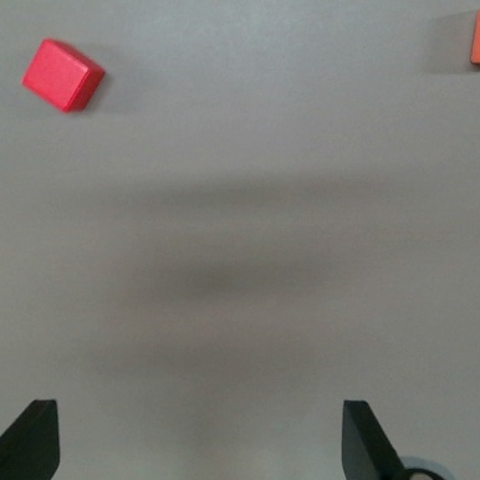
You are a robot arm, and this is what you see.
**Which way, right or left, should a helper shove the red block located at <64, 75>, as seen by the camera, so the gap between it and the gripper shrinks?**
Right

**Measuring x from the photo's centre, increasing to the right, is the red block located at <64, 75>'s horizontal error negative or positive?**
Negative

